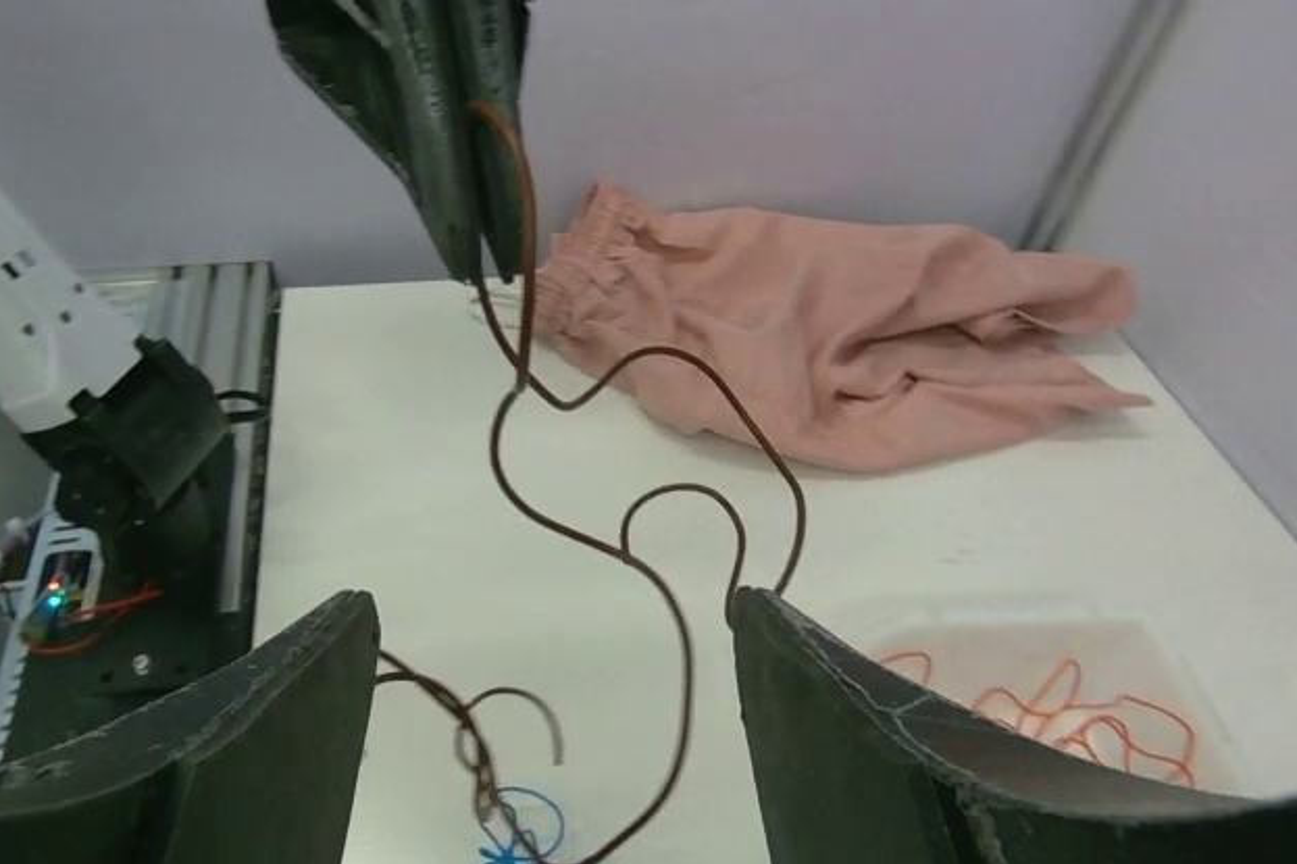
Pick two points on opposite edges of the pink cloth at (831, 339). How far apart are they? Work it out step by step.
Actual size ≈ 43.2 cm
Opposite edges: (535, 304), (1087, 370)
Size in the image = sqrt((1087 - 535)^2 + (370 - 304)^2) = 556 px
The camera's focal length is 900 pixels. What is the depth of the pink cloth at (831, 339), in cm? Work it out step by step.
Depth = focal length * actual size / size in the image = 900 * 43.2 / 556 = 69.9 cm
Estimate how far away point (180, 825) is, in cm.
7.3
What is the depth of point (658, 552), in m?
0.585
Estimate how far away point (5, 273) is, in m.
0.399
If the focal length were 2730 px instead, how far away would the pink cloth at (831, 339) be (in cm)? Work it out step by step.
Depth = focal length * actual size / size in the image = 2730 * 43.2 / 556 = 212.1 cm
